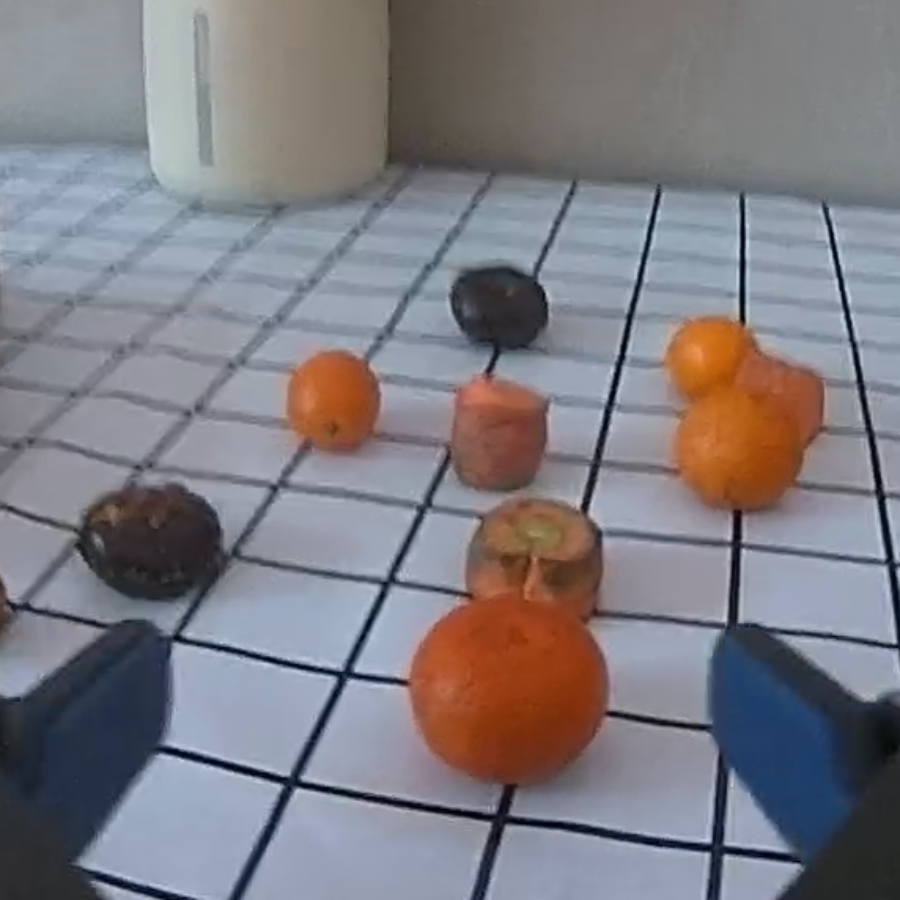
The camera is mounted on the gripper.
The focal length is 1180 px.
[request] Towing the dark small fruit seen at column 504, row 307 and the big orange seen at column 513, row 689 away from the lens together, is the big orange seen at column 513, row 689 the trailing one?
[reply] yes
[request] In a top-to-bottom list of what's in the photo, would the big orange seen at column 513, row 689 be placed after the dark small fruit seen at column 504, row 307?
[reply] yes
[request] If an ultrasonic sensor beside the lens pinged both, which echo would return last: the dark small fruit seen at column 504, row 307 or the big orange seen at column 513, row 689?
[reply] the dark small fruit
